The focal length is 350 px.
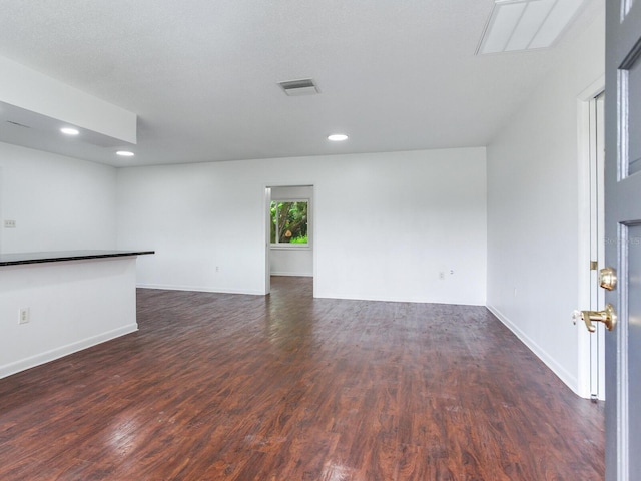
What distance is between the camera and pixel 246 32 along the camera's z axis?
2.08m

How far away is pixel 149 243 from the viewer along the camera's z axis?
6566 mm

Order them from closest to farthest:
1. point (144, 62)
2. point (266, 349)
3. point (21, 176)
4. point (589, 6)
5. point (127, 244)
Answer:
point (589, 6), point (144, 62), point (266, 349), point (21, 176), point (127, 244)

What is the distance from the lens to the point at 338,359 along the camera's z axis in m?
2.96

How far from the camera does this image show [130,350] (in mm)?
3201

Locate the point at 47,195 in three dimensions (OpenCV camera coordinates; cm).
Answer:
(-427, -70, 545)

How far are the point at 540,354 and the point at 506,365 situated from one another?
1.21 ft

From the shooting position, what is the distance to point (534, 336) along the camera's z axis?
10.1ft

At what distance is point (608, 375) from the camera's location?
0.79 metres

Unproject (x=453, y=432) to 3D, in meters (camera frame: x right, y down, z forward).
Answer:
(0.71, 1.02, 1.85)

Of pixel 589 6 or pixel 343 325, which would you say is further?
pixel 343 325

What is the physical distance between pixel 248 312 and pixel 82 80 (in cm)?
313

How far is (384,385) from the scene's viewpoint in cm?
244

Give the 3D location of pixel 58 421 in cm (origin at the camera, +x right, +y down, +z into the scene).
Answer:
(-149, 103, 198)

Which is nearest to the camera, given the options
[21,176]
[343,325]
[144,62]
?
[144,62]

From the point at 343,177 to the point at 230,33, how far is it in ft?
11.7

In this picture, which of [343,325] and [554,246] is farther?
[343,325]

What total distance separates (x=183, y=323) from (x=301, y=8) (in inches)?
140

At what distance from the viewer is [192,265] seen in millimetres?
6344

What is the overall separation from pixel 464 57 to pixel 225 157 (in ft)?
13.9

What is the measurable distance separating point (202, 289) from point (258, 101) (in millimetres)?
4086

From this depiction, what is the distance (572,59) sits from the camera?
90.7 inches
